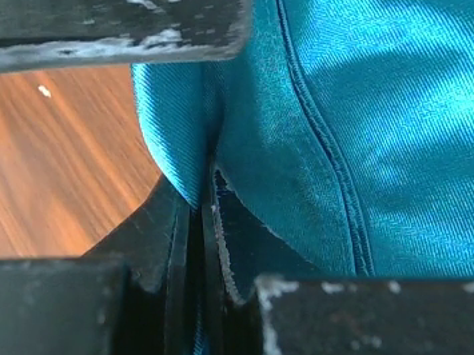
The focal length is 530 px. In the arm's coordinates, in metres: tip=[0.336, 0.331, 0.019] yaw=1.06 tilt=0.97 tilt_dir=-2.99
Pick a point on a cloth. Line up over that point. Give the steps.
Cloth: at (413, 119)
Spot straight below the gripper: (201, 170)
Error right in the image ≈ 0.058 m
Error up in the image ≈ 0.022 m
Image right, in the arm's axes = (cos(yaw), sin(yaw)) = (cos(1.06), sin(1.06)) = (0.489, 0.872)
Image up, in the arm's axes = (-sin(yaw), cos(yaw)) = (-0.872, 0.489)
Move = error right × image right + error up × image up = 0.058 × (0.489, 0.872) + 0.022 × (-0.872, 0.489) = (0.009, 0.061) m
New position = tip + move = (0.336, 0.331) + (0.009, 0.061) = (0.345, 0.392) m
Distance to move = √(0.009² + 0.061²) = 0.062 m
Already lined up (within 0.02 m)? 0.062 ≥ 0.02, so no
